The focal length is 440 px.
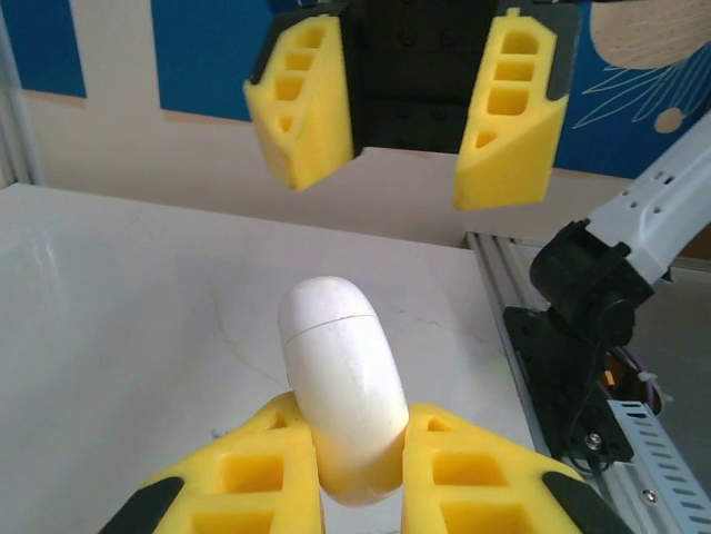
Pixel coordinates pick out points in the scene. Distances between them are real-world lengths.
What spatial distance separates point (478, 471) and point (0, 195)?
778 millimetres

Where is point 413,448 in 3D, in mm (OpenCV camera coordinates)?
(9, 30, 71)

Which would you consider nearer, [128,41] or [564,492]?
[564,492]

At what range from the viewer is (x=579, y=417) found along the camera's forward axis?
15.05 inches

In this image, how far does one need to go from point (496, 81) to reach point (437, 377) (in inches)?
13.36

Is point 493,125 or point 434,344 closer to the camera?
point 493,125

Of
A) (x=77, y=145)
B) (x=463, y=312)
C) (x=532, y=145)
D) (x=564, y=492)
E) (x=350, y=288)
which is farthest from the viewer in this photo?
(x=77, y=145)

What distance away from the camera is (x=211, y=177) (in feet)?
2.28

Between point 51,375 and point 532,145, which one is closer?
point 532,145

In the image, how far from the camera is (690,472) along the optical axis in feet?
1.19

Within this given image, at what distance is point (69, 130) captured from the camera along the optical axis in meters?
0.67

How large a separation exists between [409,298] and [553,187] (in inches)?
12.54

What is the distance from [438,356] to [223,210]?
1.468ft

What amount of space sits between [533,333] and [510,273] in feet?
0.47

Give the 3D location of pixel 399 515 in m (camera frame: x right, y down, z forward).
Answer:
(0.030, 0.174, 0.301)

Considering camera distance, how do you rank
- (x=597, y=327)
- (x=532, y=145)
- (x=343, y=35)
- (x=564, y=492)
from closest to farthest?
1. (x=564, y=492)
2. (x=532, y=145)
3. (x=343, y=35)
4. (x=597, y=327)

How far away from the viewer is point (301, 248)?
60.1 cm

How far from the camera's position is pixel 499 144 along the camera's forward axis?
118mm

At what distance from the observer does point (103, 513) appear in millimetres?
278

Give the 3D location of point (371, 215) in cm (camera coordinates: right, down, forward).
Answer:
(2.4, -7.9, 70.7)

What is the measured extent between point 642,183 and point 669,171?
0.76 inches

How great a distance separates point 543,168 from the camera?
0.419 feet

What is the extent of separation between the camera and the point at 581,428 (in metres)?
0.38
